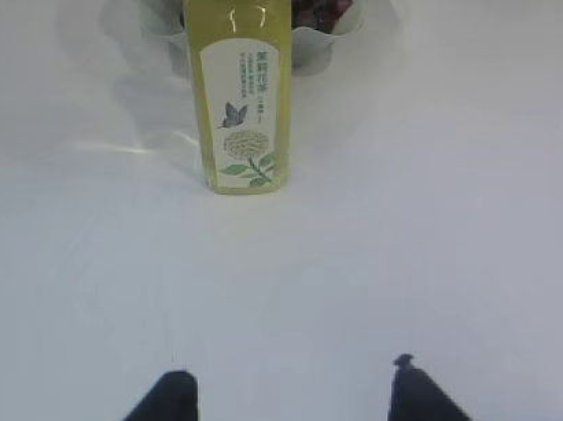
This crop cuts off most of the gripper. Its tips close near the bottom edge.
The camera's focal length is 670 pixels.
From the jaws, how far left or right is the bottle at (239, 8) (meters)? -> left by 0.026
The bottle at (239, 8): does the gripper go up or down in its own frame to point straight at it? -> up
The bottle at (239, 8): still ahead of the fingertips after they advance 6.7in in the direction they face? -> Yes
